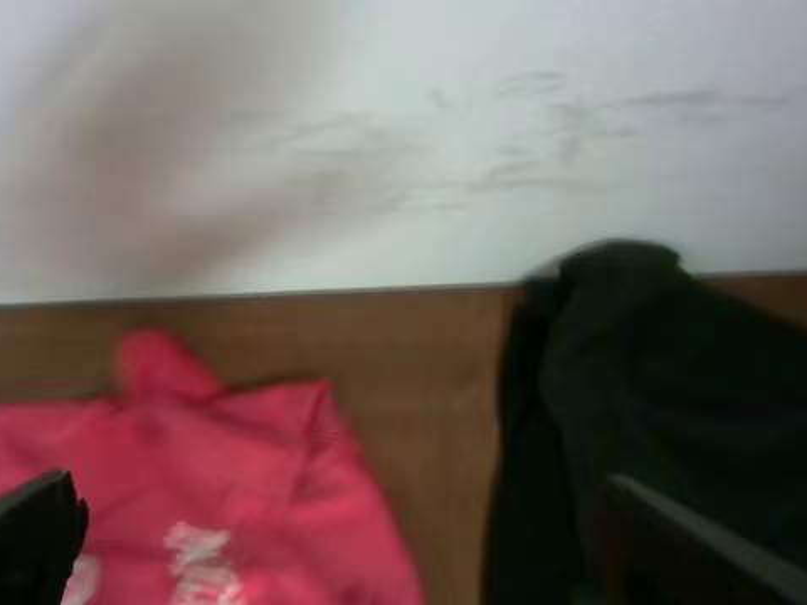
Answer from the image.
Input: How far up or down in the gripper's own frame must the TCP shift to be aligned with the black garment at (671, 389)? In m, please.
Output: It's 0.120m down.
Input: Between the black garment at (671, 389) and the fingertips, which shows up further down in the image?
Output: The fingertips are further down in the image.
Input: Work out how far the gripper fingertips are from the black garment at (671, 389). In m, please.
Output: Looks like 0.325m.
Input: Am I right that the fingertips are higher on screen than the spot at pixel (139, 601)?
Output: Yes.
